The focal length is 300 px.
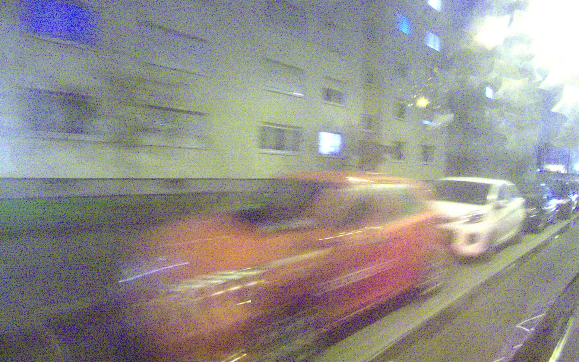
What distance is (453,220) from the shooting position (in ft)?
17.9

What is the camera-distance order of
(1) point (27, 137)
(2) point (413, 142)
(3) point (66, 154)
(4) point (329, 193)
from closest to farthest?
(4) point (329, 193)
(1) point (27, 137)
(3) point (66, 154)
(2) point (413, 142)

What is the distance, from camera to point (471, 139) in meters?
32.6

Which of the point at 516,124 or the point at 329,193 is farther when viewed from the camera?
the point at 516,124

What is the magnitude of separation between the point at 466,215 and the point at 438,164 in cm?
1965

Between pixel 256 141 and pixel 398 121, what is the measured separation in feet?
36.3

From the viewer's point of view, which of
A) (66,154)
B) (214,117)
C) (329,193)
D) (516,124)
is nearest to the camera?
(329,193)

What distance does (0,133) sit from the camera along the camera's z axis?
8.31 m

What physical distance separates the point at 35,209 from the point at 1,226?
1.47 meters

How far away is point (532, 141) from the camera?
4580 cm

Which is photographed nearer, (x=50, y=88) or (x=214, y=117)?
(x=50, y=88)

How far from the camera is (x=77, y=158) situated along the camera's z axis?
9.39 meters

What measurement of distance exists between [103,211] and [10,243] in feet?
7.73

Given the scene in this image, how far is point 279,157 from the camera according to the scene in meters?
14.0

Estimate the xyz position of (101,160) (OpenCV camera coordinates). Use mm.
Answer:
(-6012, -524, 9759)

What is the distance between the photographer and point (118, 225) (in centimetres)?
646

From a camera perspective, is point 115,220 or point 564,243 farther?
point 564,243

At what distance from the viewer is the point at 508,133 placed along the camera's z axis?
39.2 meters

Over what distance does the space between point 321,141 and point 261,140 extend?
3413 millimetres

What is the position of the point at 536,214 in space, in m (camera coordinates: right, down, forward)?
(6.91, 0.98, 8.25)

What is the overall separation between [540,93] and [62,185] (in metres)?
62.2

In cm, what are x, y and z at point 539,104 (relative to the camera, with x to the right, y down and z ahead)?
(3968, -1102, 4689)

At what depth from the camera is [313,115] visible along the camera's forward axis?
15.2 meters
